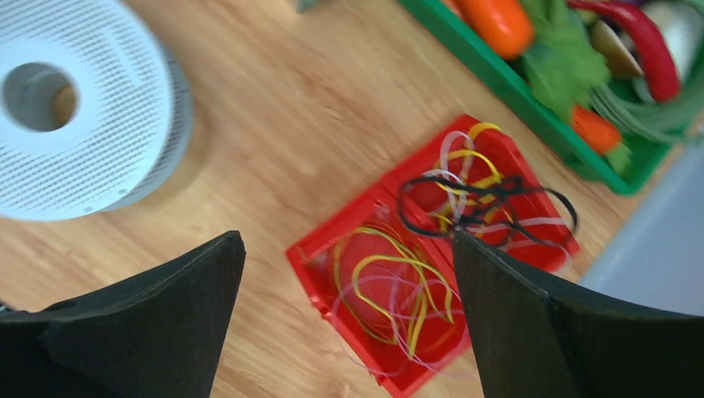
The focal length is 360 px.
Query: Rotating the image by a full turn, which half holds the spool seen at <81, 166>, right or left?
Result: Left.
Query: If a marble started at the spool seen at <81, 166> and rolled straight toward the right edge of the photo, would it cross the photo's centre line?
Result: Yes.
